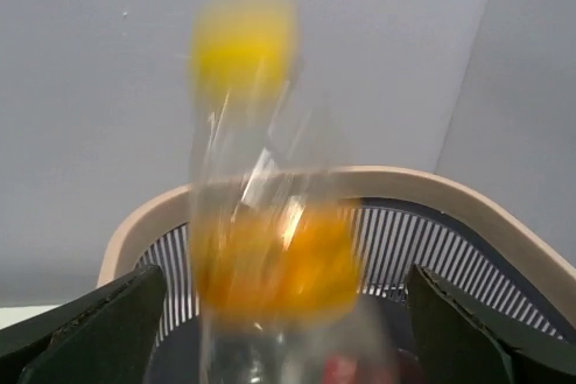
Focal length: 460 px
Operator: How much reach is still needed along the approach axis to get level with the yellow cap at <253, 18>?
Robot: 42.1 cm
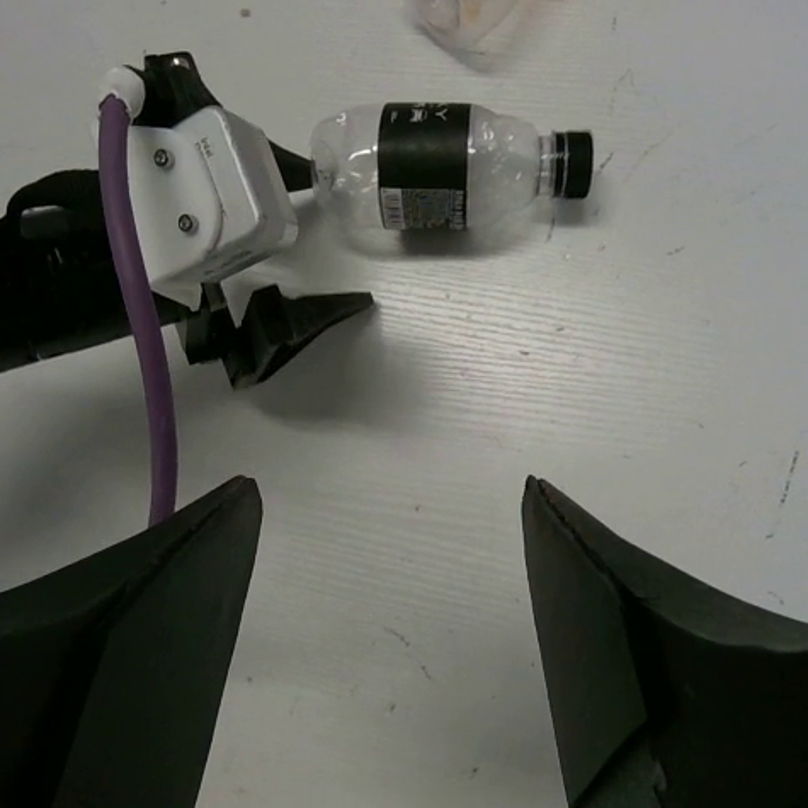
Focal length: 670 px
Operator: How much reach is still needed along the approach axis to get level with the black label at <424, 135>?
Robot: 21.2 cm
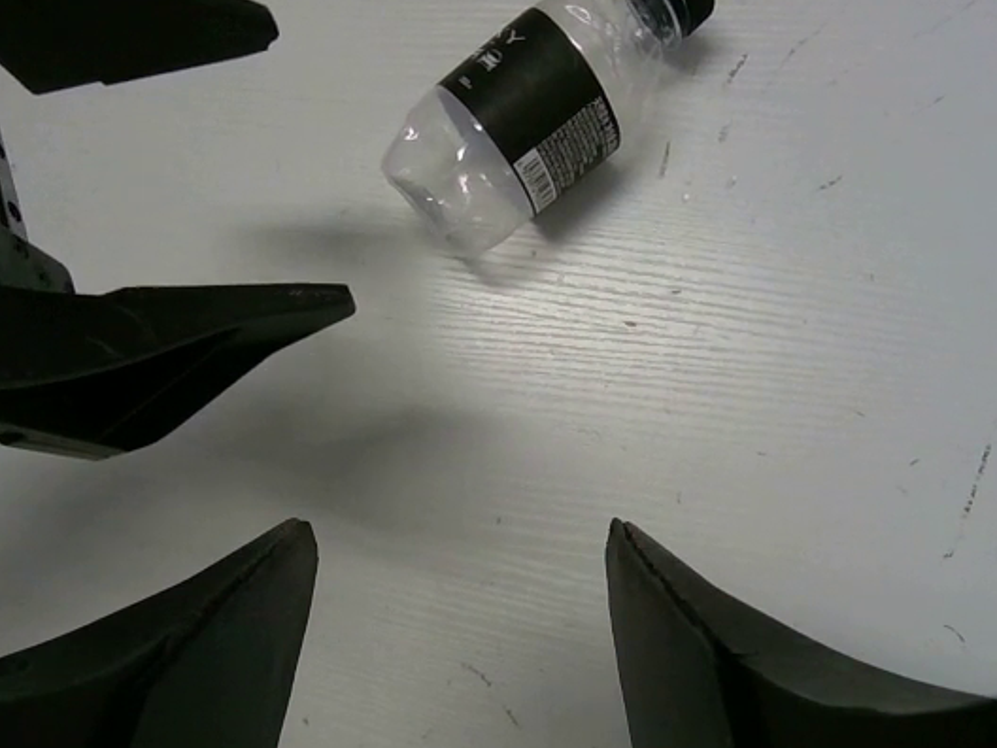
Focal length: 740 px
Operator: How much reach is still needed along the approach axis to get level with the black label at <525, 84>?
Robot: 17.9 cm
